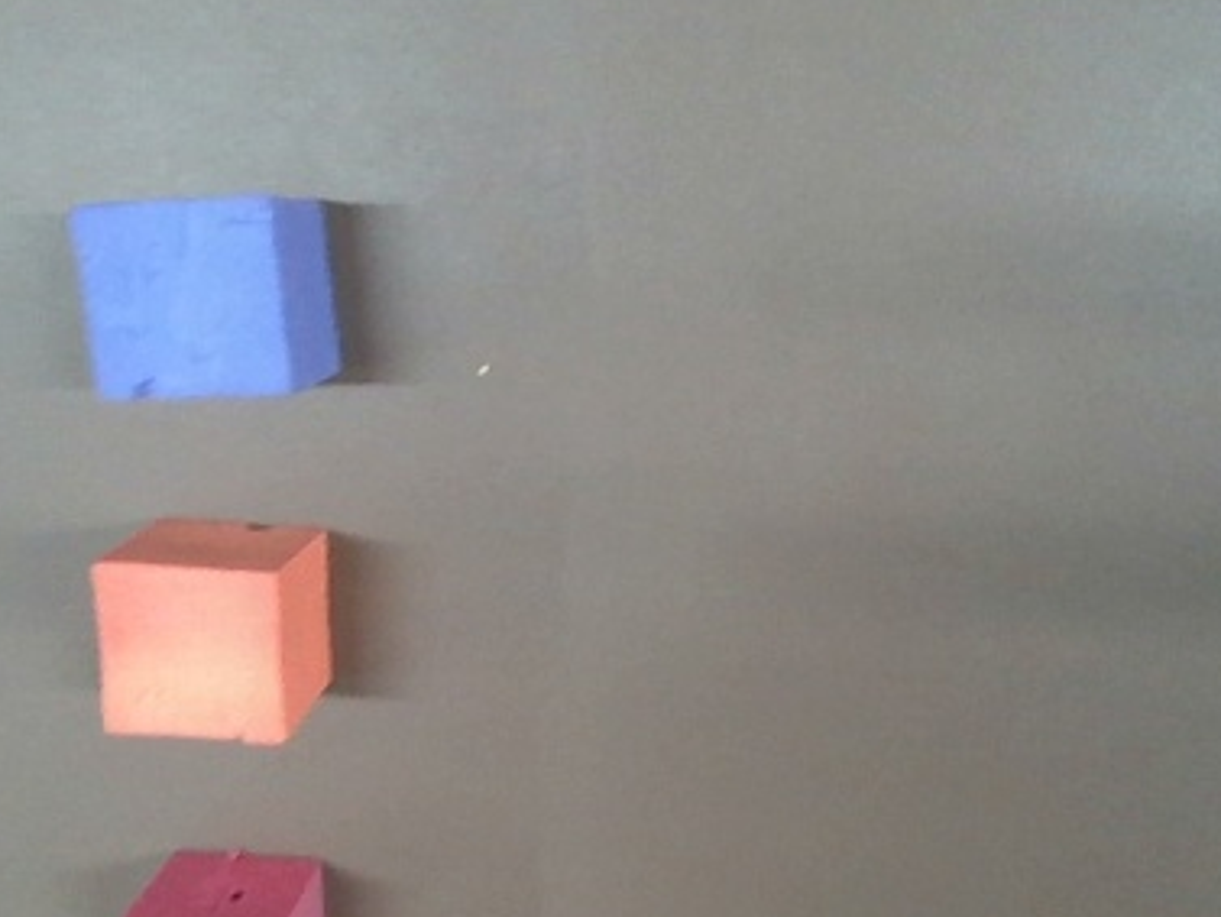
To be horizontally centred in the photo, the purple-blue cube at pixel (208, 293) would need to move right.
To bring the orange block at pixel (215, 646) to the horizontal middle of the image, push it to the right.
The orange block at pixel (215, 646) is the target; the vertical direction the purple-blue cube at pixel (208, 293) needs to travel in the image is down.
